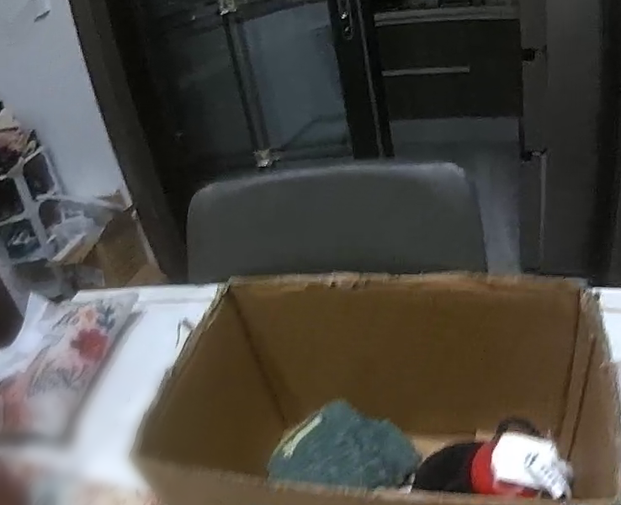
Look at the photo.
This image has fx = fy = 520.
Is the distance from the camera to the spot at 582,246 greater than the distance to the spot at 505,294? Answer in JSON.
{"estimate": true}
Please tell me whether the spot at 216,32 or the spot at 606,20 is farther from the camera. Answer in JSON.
{"estimate": "spot at 216,32"}
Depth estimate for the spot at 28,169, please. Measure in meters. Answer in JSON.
{"estimate_m": 1.62}
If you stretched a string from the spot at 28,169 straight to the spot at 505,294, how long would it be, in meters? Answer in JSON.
{"estimate_m": 1.77}
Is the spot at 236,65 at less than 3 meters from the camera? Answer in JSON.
{"estimate": true}
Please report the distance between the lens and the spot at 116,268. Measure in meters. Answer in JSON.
{"estimate_m": 1.69}
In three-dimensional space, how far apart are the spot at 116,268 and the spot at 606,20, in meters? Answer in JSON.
{"estimate_m": 1.67}
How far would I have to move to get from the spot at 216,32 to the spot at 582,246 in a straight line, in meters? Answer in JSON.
{"estimate_m": 1.34}
